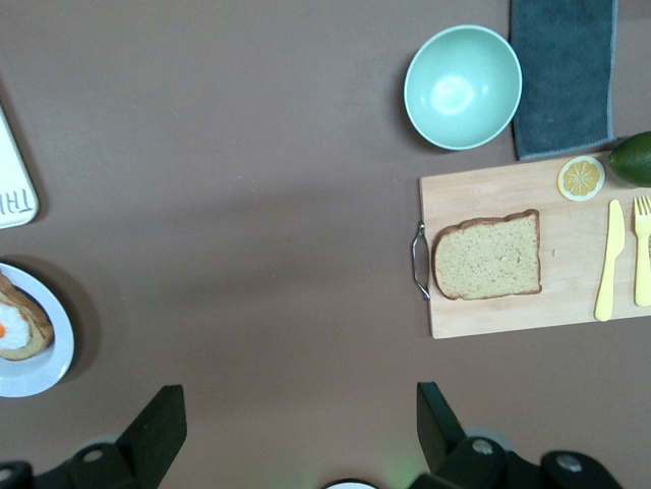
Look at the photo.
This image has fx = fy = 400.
Operator: Are both of these false from the camera's view: 'the slice seen at (484, 257) is left of the gripper' and 'the gripper is right of the slice seen at (484, 257)'?
Robot: yes
Operator: Sweeping your eyes across from the left edge, would the cutting board seen at (502, 191) be seen before or after the midpoint?
Robot: after
Operator: Suppose you stand behind the camera facing the same way. Which shoulder, right or left, is the slice seen at (484, 257) closer to?
Robot: right
